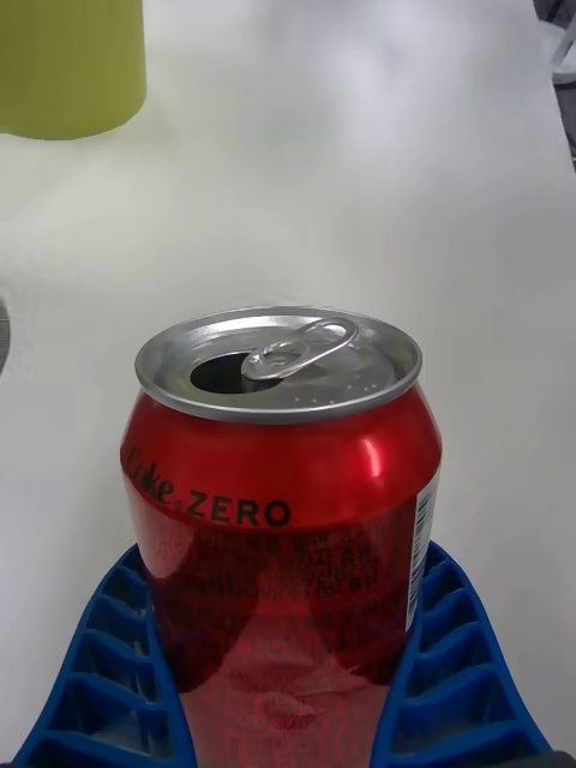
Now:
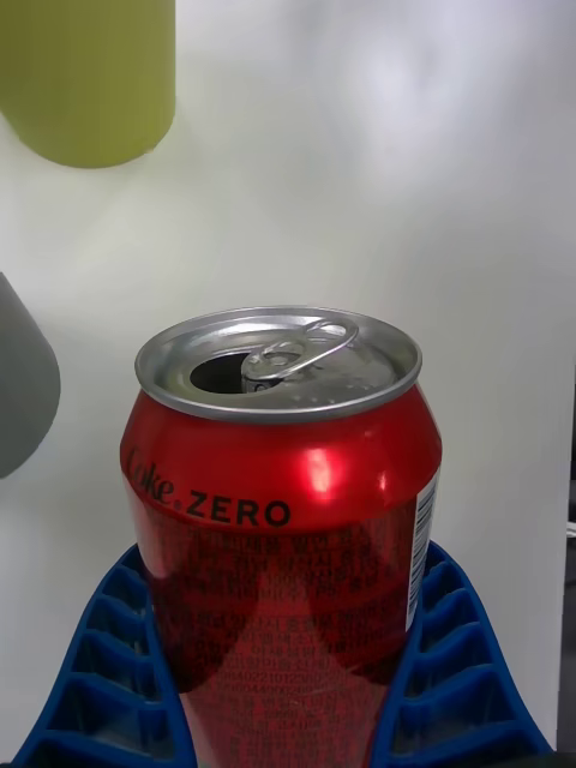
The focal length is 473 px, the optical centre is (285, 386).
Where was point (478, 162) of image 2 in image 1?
[457, 130]
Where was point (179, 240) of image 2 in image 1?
[151, 199]
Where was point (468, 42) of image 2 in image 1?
[428, 43]
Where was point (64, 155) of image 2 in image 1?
[26, 123]
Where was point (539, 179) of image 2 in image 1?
[521, 142]
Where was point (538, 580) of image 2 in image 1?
out of view
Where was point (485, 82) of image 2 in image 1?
[451, 70]
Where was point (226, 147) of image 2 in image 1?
[199, 121]
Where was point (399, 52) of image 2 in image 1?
[364, 50]
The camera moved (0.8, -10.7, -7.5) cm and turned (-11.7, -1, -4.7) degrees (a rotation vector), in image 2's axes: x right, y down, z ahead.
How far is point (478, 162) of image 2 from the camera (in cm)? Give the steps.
In image 1: (457, 130)
Lens distortion: small
Without the rotation = (457, 130) rotated by (11.7, 1, 4.7) degrees = (521, 4)
Disparity in y = 4 - 162 = -158 px
Pixels from centre = 4 - 386 = -382 px
Depth = (focal length * move down - pixels from centre * move ahead) / disparity = (473 * (-10.7) - (-382) * (-7.5)) / (-158) = (-5061.1 - 2865) / (-158) = -7926.1 / (-158) = 50.2 cm
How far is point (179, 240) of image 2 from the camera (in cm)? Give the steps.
In image 1: (151, 199)
Lens distortion: small
Without the rotation = (151, 199) rotated by (11.7, 1, 4.7) degrees = (167, 65)
Disparity in y = 65 - 240 = -175 px
Pixels from centre = 65 - 386 = -321 px
Depth = (focal length * move down - pixels from centre * move ahead) / disparity = (473 * (-10.7) - (-321) * (-7.5)) / (-175) = (-5061.1 - 2407.5) / (-175) = -7468.6 / (-175) = 42.7 cm
